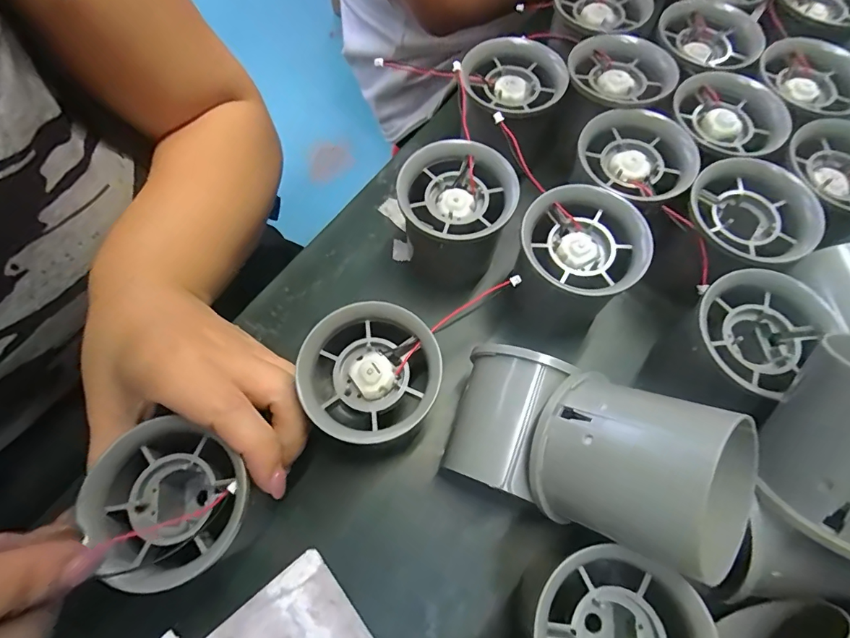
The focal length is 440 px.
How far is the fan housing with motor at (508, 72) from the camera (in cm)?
23.8
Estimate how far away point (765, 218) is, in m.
0.197
